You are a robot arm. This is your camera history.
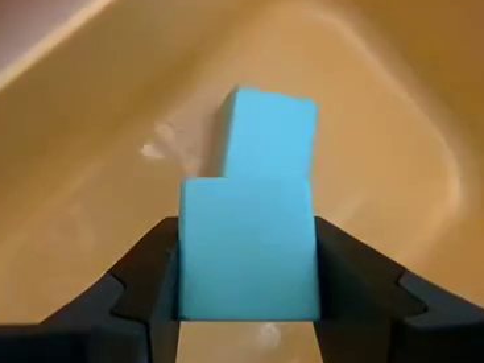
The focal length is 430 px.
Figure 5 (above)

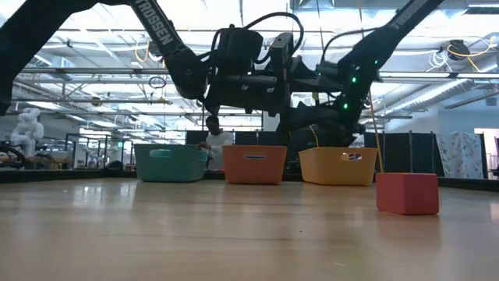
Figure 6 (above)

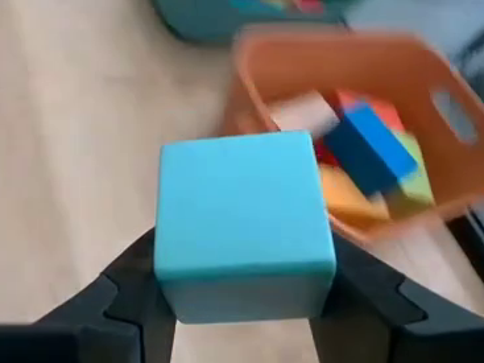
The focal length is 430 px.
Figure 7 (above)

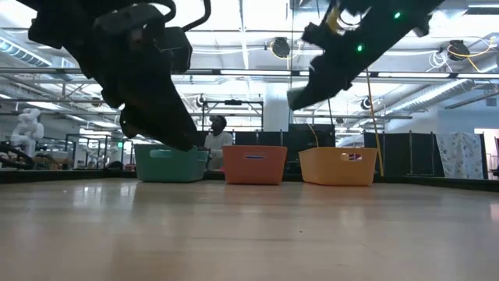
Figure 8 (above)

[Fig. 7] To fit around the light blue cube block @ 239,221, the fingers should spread 3 cm.
